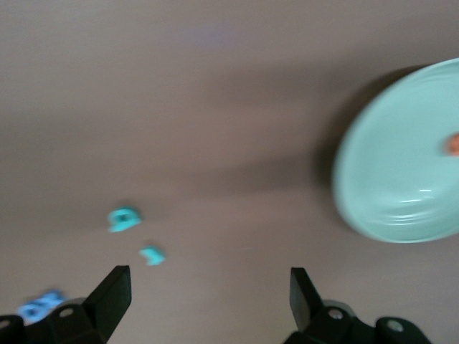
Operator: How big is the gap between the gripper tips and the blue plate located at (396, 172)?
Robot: Something like 9.5 inches.
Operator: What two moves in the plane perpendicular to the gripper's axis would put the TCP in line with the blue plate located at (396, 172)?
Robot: Shift 7.5 inches right and 1.8 inches up.
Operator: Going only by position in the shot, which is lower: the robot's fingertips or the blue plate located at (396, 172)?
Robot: The robot's fingertips are lower in the shot.
